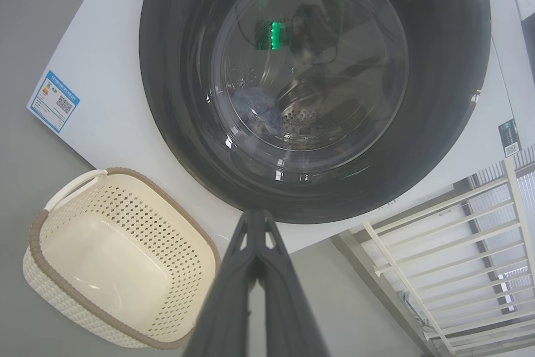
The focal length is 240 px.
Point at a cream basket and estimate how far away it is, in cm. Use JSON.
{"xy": [121, 261], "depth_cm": 49.4}
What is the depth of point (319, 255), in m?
1.36
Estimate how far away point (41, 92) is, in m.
0.43
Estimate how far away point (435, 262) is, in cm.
182.2
